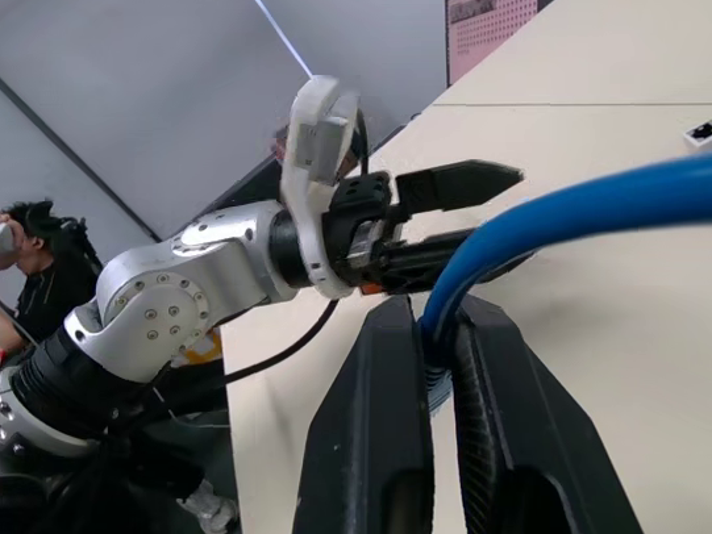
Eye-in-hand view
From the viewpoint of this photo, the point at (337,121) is 229 mm away.
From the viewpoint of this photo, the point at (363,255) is 256 mm away.
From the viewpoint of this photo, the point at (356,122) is 259 mm away.
